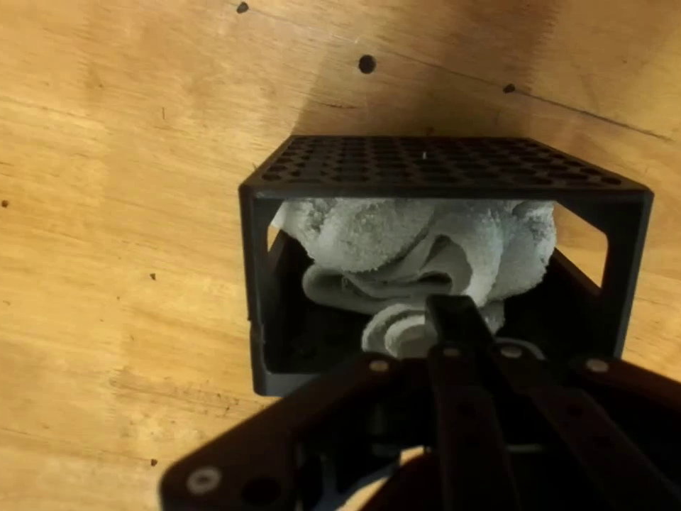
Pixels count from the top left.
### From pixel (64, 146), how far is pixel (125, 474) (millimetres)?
It comes to 234mm.

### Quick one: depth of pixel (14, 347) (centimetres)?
It's 35cm away.

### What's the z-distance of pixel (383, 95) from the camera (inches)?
Pixel (383, 95) sits about 11in away.

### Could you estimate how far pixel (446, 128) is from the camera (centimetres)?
It's 29cm away.

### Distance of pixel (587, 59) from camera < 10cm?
No.

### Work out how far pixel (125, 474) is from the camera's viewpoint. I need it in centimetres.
38cm or so.

